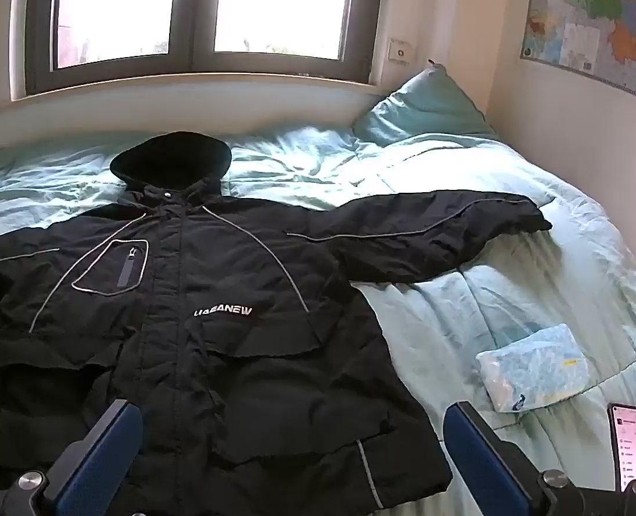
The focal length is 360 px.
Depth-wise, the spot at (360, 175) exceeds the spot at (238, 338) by 471 mm.
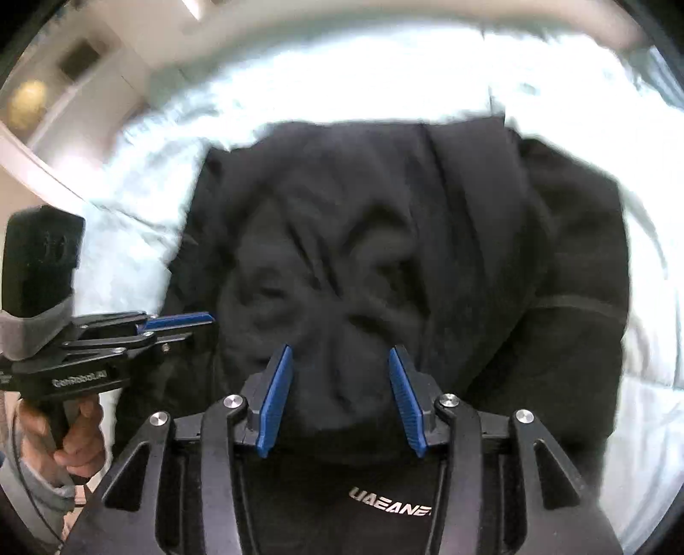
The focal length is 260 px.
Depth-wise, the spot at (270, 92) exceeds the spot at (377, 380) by 231 mm.
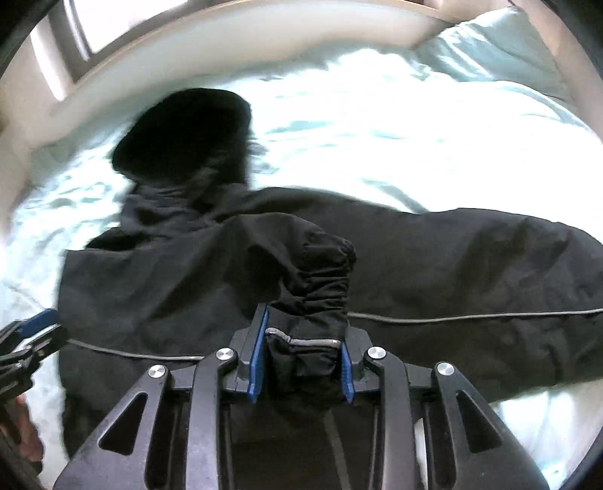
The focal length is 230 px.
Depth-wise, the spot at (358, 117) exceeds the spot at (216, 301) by 175 mm.
